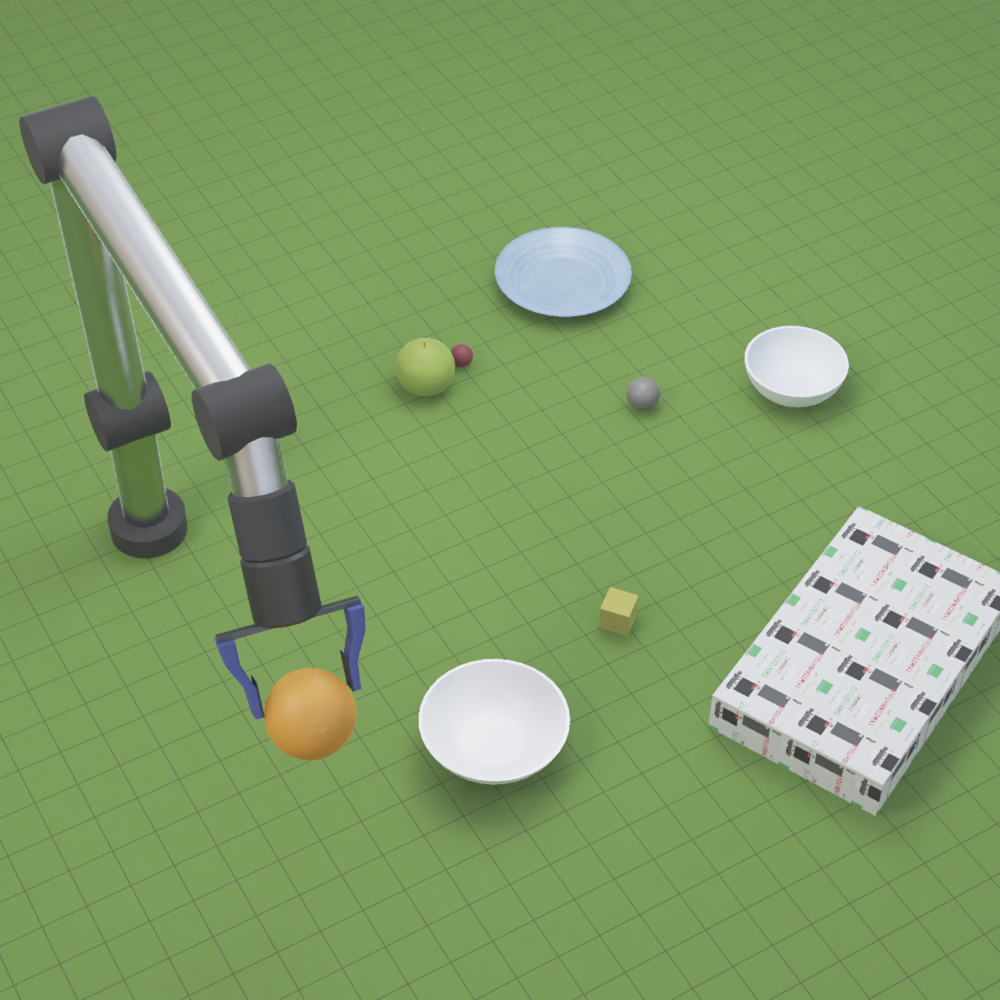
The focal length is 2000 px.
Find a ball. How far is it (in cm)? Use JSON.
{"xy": [462, 355], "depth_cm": 241.8}
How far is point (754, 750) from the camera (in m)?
2.050
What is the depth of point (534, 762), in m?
2.027
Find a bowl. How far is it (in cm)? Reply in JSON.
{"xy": [494, 721], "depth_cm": 207.1}
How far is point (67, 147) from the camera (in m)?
1.859
